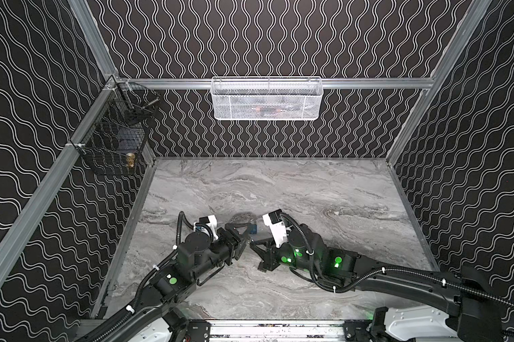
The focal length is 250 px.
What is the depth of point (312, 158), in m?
1.264
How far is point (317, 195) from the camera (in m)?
1.092
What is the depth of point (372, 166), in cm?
119.9
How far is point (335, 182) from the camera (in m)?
1.141
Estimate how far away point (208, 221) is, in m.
0.711
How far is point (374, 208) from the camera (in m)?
1.047
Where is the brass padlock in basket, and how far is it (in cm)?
(129, 156), 81.8 cm
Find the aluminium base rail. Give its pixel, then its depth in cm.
(230, 336), 77.2 cm
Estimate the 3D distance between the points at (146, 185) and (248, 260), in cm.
59.1
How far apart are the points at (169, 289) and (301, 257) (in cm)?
29.5
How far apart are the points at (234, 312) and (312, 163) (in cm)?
73.7
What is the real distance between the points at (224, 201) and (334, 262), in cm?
60.5
